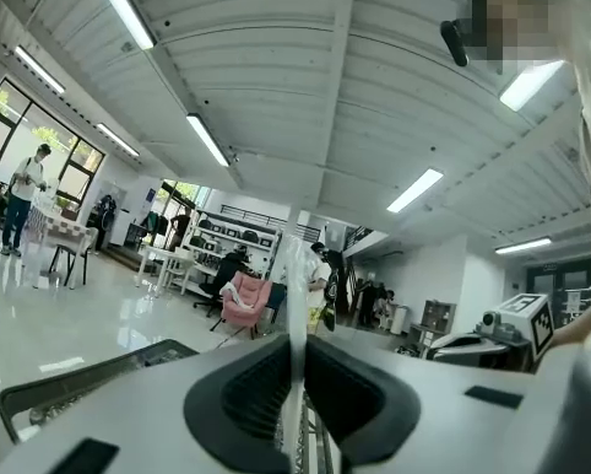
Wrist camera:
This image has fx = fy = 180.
What is the direct line distance between point (438, 215) and point (350, 217)? Use a full sentence. A string stretched from point (438, 215) to point (350, 217) would measure 1.89 m.
Is the camera more than 9 m away from point (350, 217)? no
How far is point (244, 290) from me, looking through this camera? Use a full sentence. The distance between the camera and point (244, 290) comes out to 2.83 m.
Point (438, 215) is how far from the camera? Use a full sentence. Looking through the camera, point (438, 215) is about 3.03 m away.
Which one is more in the foreground, point (377, 103) or point (251, 151)? Use a full sentence. Between point (377, 103) and point (251, 151), the lens is nearest to point (377, 103).
Guess how far point (369, 300) is from the lens. Use a full sentence. Relative to the camera, point (369, 300) sits at a depth of 4.45 m.
I'd like the distance from the camera to point (404, 328). Use a full sentence. From the lens, point (404, 328) is about 4.19 m away.
